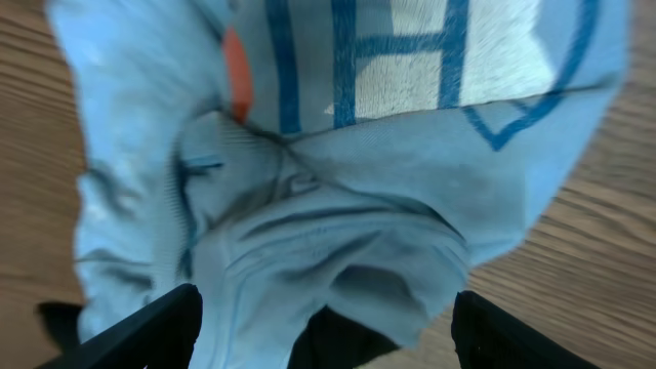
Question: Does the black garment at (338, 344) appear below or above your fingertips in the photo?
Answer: below

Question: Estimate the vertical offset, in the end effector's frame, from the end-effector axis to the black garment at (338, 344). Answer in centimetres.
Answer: down 7.4

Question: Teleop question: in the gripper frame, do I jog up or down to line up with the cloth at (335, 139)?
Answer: up

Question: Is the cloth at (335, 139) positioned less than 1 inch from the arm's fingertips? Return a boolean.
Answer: false

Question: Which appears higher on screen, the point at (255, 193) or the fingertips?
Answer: the point at (255, 193)

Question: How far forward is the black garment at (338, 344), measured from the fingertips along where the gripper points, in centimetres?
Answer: 4.4

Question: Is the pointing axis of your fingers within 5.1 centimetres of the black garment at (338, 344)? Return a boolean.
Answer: false

